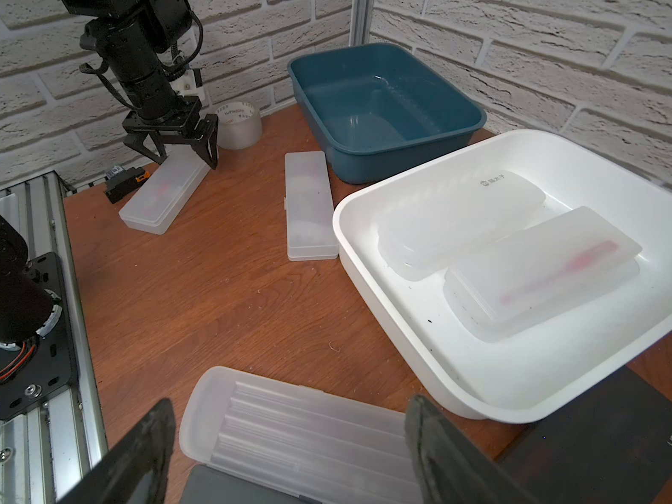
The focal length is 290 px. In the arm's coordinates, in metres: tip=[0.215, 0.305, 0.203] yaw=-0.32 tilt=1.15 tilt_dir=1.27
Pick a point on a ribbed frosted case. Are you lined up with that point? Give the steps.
Ribbed frosted case: at (274, 420)
Going straight down, the gripper lands at: (301, 466)
Error right in the picture ~ -0.024 m
Error up in the picture ~ 0.032 m
Picture right, in the arm's axes = (cos(yaw), sin(yaw)) = (cos(-0.32), sin(-0.32)) = (0.949, -0.315)
Picture up, in the arm's axes = (-sin(yaw), cos(yaw)) = (0.315, 0.949)
Move = error right * picture right + error up * picture up = -0.024 * (0.949, -0.315) + 0.032 * (0.315, 0.949) = (-0.013, 0.038) m
Target = tip + move = (0.215, 0.305) + (-0.013, 0.038) = (0.202, 0.343) m
Distance to move = sqrt((-0.013)**2 + 0.038**2) = 0.040 m
Lined up (within 0.02 m)? 0.040 >= 0.02, so no
